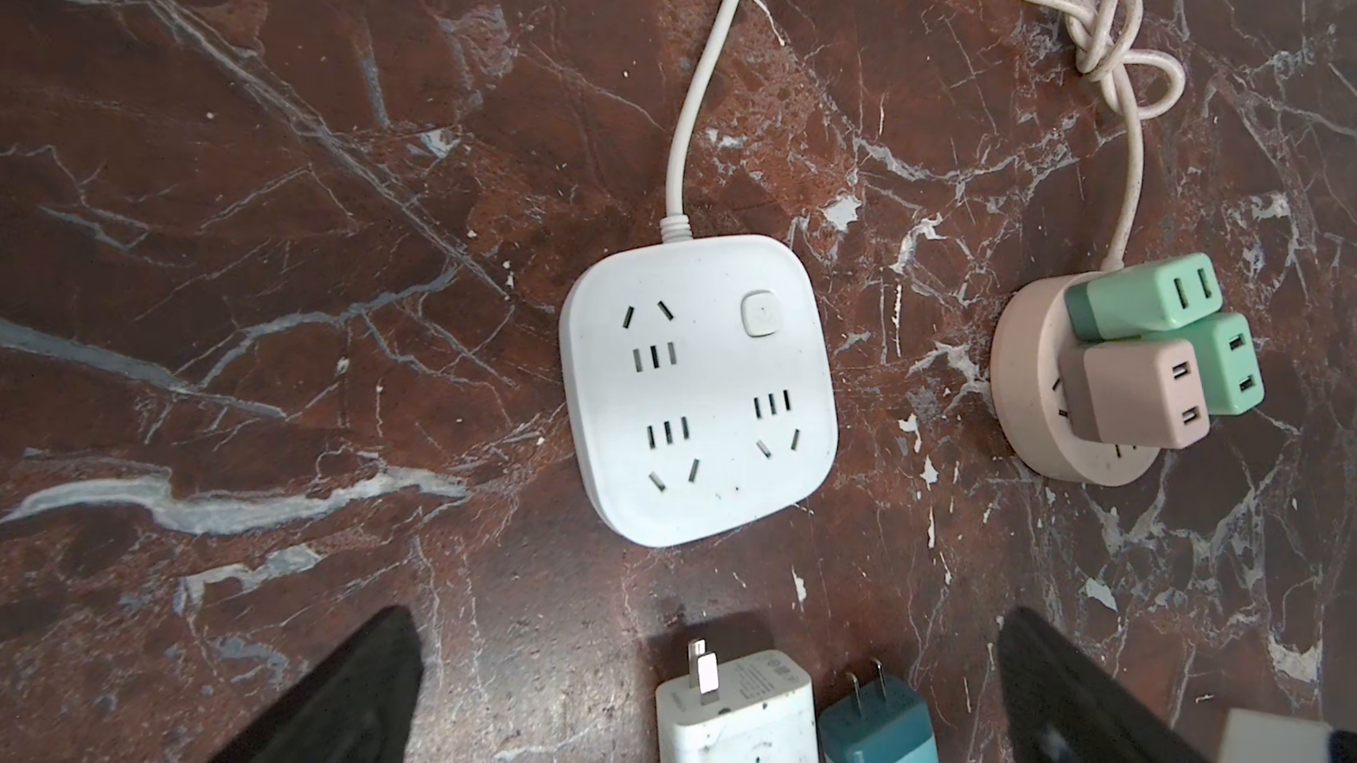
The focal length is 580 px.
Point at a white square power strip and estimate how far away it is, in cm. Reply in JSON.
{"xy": [699, 392], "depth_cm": 20.8}
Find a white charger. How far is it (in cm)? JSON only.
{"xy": [733, 713], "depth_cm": 20.0}
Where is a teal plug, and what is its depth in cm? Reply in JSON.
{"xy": [1161, 295], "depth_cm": 24.6}
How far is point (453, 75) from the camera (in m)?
0.215
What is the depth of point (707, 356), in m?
0.211
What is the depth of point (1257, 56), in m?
0.435
